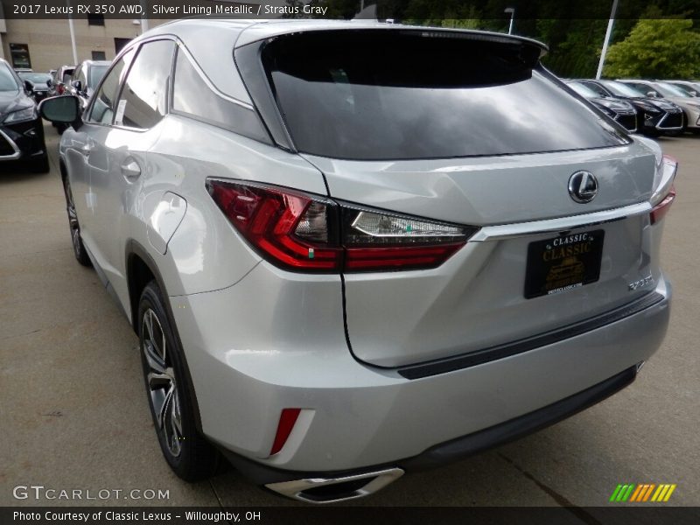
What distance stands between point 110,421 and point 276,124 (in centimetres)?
171

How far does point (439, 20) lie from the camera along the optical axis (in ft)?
189

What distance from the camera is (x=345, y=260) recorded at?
4.64ft

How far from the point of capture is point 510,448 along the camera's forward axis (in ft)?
7.89

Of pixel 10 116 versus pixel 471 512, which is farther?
pixel 10 116

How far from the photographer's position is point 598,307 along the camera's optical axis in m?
1.83

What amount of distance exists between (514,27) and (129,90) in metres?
66.4

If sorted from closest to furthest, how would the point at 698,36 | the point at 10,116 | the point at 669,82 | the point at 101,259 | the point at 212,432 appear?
1. the point at 212,432
2. the point at 101,259
3. the point at 10,116
4. the point at 669,82
5. the point at 698,36

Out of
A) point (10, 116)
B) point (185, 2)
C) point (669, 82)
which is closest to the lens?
point (10, 116)

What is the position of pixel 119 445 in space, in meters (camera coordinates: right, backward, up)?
(-0.99, -2.35, -0.78)

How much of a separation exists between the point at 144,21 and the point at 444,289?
22816mm

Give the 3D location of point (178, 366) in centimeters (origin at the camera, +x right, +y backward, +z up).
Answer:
(-55, -179, -34)

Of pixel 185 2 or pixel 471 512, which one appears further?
pixel 185 2

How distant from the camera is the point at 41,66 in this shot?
45438mm

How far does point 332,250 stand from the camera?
1410mm

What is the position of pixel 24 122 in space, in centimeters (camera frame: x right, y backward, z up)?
(-444, -750, 191)

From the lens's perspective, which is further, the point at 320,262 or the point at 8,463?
the point at 8,463

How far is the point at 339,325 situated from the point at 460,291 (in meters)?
0.35

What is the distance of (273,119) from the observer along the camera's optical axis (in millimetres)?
1584

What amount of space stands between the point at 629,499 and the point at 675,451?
44 centimetres

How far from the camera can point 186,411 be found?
184 cm

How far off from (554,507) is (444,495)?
412 millimetres

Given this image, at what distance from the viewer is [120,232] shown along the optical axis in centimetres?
238
